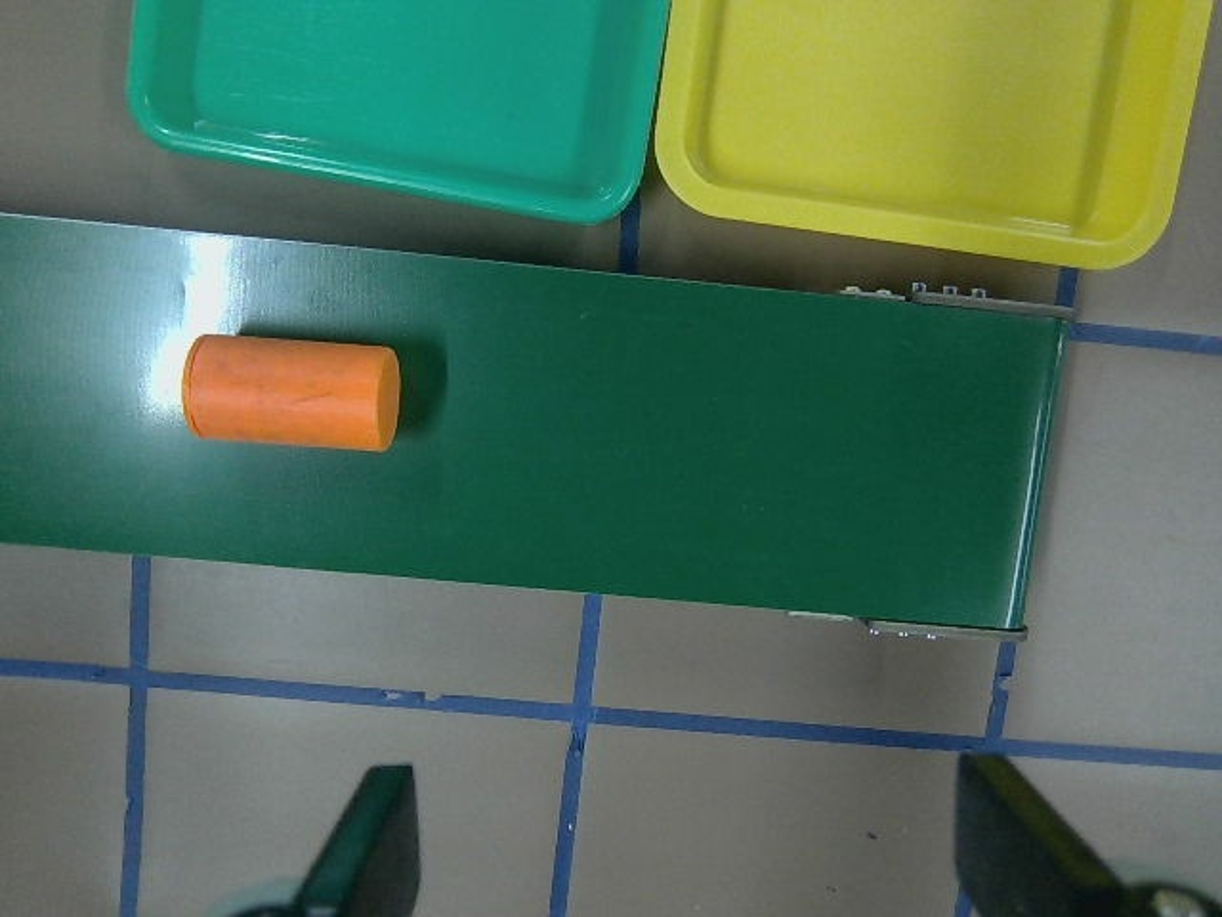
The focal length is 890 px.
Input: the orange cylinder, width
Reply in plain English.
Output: About 4.5 cm.
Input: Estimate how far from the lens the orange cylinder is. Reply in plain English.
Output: About 37.8 cm from the camera.
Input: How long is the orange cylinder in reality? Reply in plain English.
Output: About 9.0 cm.
